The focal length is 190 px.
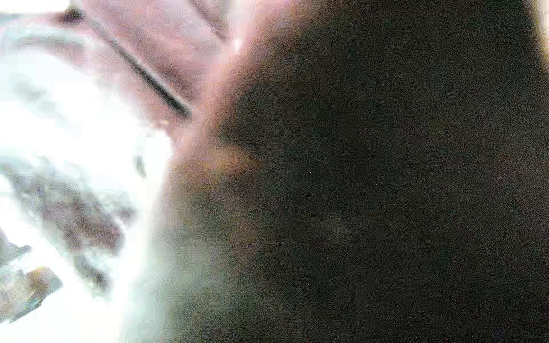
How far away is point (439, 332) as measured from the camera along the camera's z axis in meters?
0.113

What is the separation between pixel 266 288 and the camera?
0.127 meters

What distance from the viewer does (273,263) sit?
0.440 feet

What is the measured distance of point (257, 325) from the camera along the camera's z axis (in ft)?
0.202

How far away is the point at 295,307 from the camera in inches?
5.00
